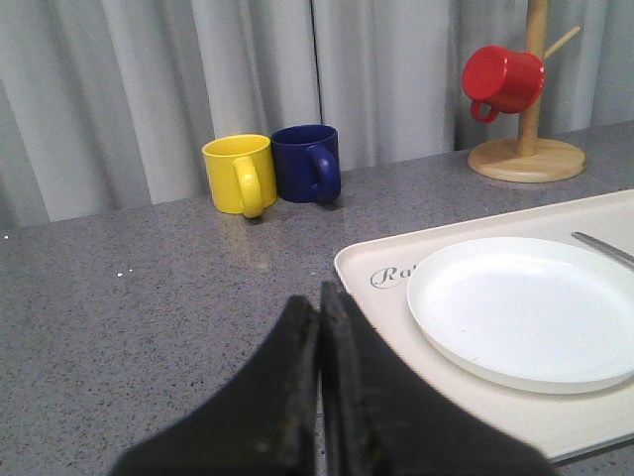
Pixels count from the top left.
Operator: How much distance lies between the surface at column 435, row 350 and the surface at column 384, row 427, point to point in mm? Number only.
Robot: 326
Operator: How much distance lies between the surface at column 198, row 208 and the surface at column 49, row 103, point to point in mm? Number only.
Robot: 223
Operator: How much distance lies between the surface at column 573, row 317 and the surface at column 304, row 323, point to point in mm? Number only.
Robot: 351
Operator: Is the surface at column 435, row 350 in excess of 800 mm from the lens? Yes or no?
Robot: no
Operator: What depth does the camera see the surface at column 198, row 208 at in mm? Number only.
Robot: 661
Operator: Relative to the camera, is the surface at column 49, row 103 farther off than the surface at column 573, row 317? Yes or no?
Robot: yes
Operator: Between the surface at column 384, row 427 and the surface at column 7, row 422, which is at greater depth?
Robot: surface at column 7, row 422
